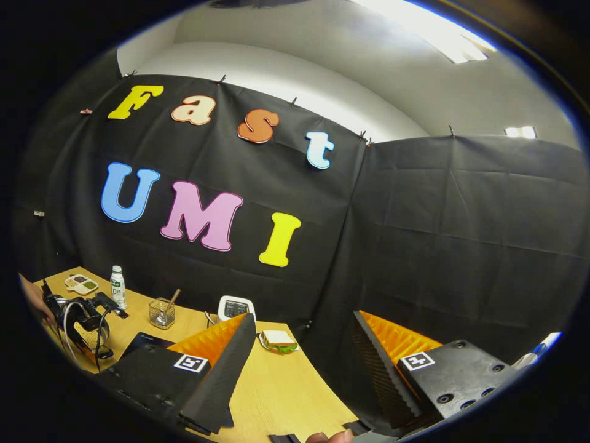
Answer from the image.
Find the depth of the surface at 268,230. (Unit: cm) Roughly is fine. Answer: 103 cm, roughly.
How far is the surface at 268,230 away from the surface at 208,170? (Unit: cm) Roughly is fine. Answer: About 49 cm apart.
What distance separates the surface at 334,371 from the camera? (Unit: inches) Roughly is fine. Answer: 32 in.
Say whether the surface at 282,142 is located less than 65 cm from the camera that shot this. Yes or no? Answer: no
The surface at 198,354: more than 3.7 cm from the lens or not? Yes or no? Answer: yes
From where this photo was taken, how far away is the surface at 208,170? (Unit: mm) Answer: 928 mm from the camera.
